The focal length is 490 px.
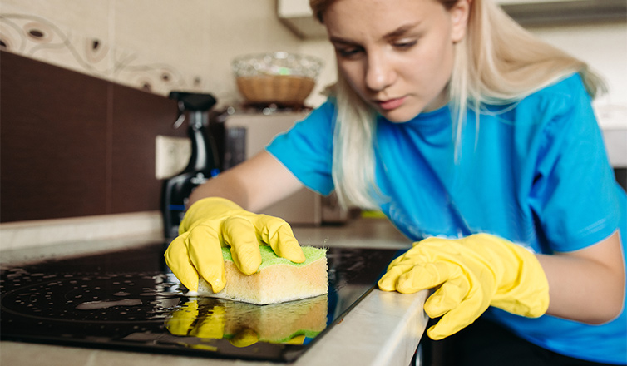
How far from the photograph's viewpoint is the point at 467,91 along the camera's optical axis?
95 cm

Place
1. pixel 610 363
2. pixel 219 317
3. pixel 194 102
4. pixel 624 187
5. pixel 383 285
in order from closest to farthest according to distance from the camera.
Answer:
pixel 219 317, pixel 383 285, pixel 610 363, pixel 194 102, pixel 624 187

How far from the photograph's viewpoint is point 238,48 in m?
1.92

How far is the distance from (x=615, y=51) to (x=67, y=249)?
2153 mm

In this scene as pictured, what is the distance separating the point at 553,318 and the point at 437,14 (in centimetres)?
58

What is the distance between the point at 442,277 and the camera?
61cm

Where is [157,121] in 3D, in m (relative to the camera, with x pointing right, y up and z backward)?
(-0.43, 0.17, -1.37)

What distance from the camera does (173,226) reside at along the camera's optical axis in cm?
129

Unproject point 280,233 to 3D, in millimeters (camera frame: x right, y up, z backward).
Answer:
(-39, -60, -587)

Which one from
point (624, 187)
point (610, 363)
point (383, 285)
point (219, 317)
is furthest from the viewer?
point (624, 187)

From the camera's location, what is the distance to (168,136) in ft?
4.69

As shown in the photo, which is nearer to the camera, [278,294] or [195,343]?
[195,343]

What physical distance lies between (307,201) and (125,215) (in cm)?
57

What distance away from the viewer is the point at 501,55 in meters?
0.96

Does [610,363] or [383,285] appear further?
[610,363]

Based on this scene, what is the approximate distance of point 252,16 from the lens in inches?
79.7

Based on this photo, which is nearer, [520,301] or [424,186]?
[520,301]

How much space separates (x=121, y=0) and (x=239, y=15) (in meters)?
0.74

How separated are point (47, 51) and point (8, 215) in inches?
13.5

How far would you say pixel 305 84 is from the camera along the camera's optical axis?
1732 mm

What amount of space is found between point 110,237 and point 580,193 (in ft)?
3.35

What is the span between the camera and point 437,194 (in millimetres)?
1061

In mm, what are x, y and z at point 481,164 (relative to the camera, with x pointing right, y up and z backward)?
(331, 37, -973)
